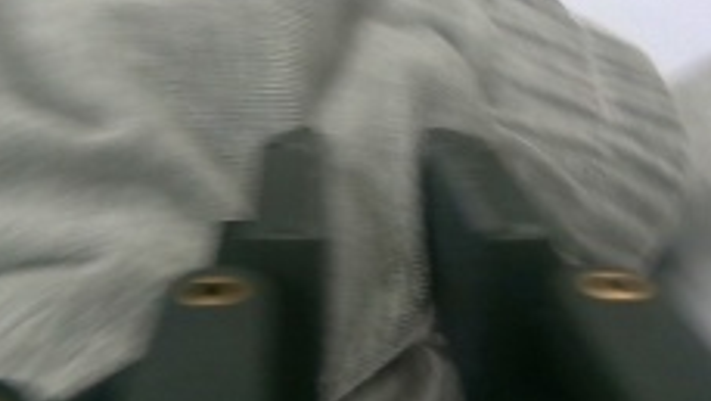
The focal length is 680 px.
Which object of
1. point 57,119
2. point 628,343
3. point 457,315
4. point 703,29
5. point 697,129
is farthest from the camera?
point 703,29

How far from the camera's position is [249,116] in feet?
0.382

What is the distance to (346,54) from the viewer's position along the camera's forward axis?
0.123 metres

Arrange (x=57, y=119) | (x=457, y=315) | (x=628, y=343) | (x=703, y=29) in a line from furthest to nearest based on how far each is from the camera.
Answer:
(x=703, y=29)
(x=57, y=119)
(x=457, y=315)
(x=628, y=343)

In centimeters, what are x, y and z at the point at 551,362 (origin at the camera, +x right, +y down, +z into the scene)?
(2.1, 1.8, 7.5)

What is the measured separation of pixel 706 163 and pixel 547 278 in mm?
98

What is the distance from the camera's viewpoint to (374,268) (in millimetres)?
101

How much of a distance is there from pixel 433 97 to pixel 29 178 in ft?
0.221

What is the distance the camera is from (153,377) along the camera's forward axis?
6.0 centimetres

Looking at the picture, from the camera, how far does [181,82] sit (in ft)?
0.379

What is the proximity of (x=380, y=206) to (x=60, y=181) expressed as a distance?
0.052 m

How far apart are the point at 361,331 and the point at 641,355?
44mm

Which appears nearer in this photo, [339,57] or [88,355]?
[88,355]

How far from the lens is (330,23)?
125mm

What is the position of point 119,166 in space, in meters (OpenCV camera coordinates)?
(-0.038, -0.005, 0.106)

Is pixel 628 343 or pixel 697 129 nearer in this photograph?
pixel 628 343

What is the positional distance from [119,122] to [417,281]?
54mm

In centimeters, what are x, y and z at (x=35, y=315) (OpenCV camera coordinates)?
(-4.5, 1.6, 9.3)

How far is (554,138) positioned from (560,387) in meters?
0.066

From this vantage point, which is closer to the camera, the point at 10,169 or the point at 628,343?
the point at 628,343

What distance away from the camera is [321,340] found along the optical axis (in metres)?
0.082

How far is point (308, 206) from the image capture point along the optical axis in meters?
0.087

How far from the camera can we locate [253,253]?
0.268 ft
